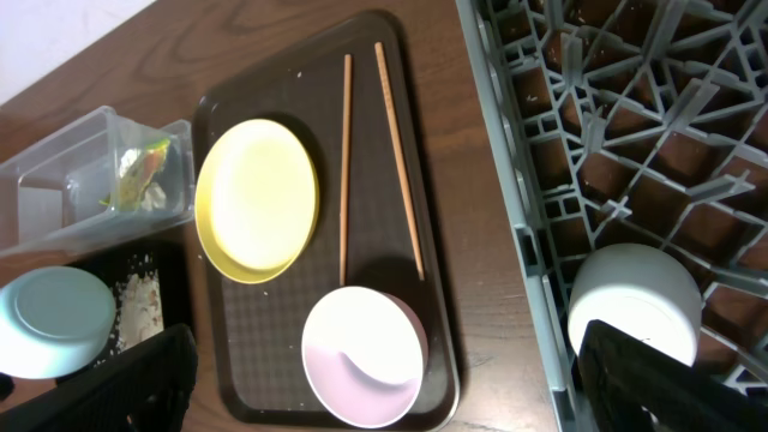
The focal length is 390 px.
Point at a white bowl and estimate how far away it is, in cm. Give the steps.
Location: (57, 300)
Endpoints: (57, 267), (57, 376)
Span in pixels = 376 - 267 = 109 px
Physical span ~ 11.3 cm
Distance = focal length * physical span / span in pixels = 390 * 11.3 / 109 = 40.4 cm
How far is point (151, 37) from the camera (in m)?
0.580
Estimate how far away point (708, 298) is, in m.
0.265
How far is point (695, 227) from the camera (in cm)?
26.5
